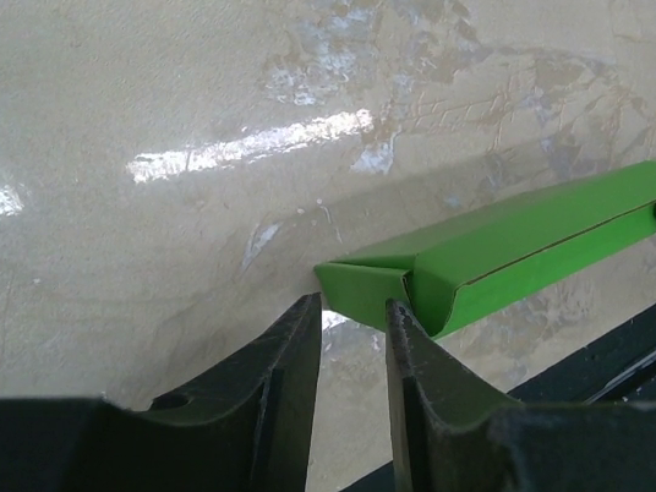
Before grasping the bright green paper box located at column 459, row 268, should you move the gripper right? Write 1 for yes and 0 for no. 1
